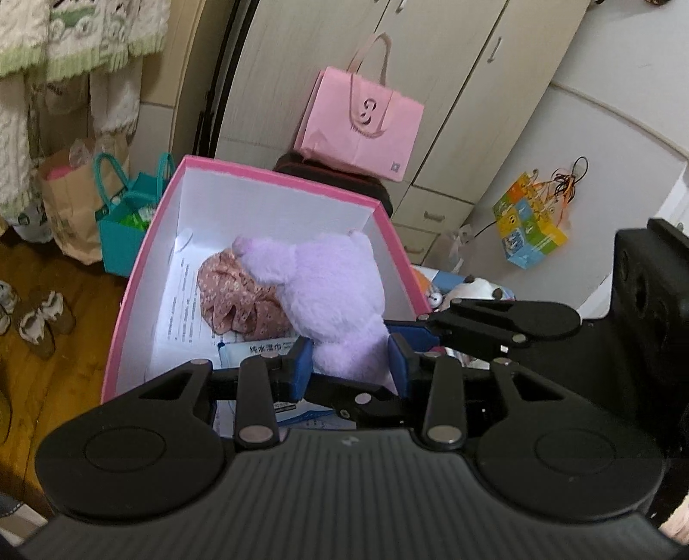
Query: camera to the fluffy lilac plush toy at <330, 292> distance pls
Use cm. No need to be exact. Format: JSON
Result: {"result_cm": 14}
Query: camera to point <72, 252> distance pls
Use cm. No need to be exact. Format: JSON
Result: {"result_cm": 70}
Query: Which one's nearer, the pink paper shopping bag at <359, 125> or the crumpled pink floral fabric scrunchie at <234, 296>? Format: JSON
Result: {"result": "crumpled pink floral fabric scrunchie"}
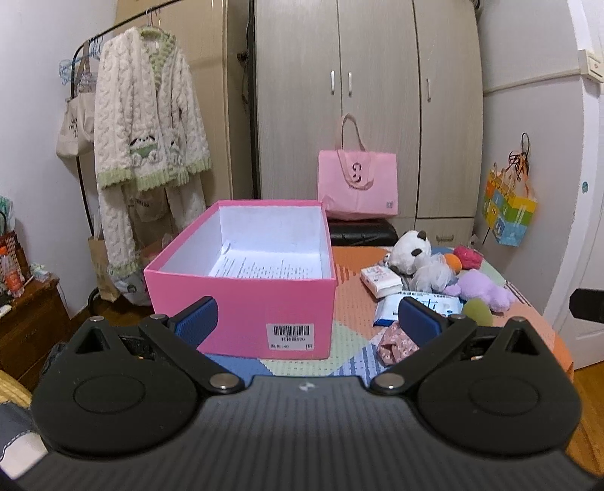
Query: camera to the floral scrunchie at <395, 343> distance pls
Use cm. No need to be exact. Format: JSON
Result: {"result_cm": 29}
Query: camera to the panda plush at <409, 251> distance pls
Use cm. No need to be exact. Format: JSON
Result: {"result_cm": 45}
Query: Which one's nearer, point <183, 45> or the purple plush at <483, 289>? Format: JSON
Result: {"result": "purple plush at <483, 289>"}
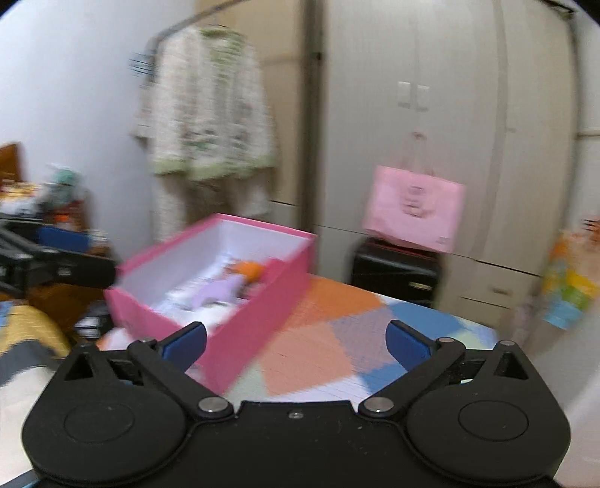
Query: camera to the box at <254, 319> distance pls
Use cm. No need to be exact. Format: JSON
Result: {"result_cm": 33}
Query: camera to point <122, 257> distance pls
Use cm. No need to be exact. Format: JSON
Result: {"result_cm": 138}
Query: Which one's nearer, point <266, 90> or point <498, 165>? Format: JSON
Result: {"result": "point <498, 165>"}
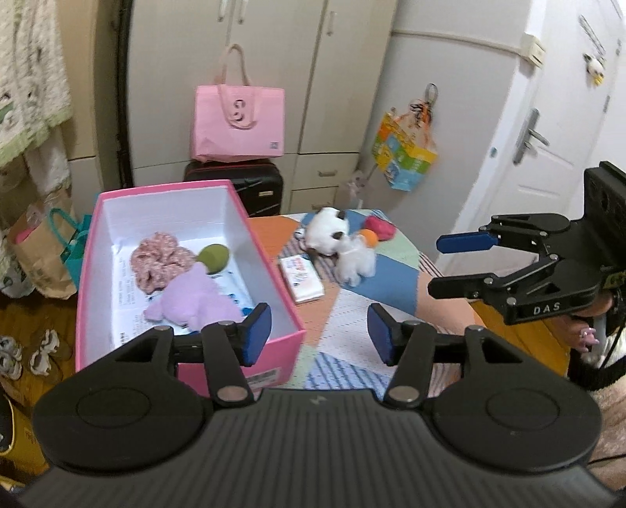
Query: camera to the pink box at <274, 289> distance pls
Use cm. No need to be exact. Format: JSON
Result: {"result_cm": 29}
Query: camera to the flat tissue pack at <301, 278> distance pls
Use cm. No need to be exact. Format: JSON
Result: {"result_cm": 41}
Query: Which one's nearer, the pink scrunchie at <157, 262> or the pink tote bag at <239, 121>? Format: JSON
Result: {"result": "pink scrunchie"}
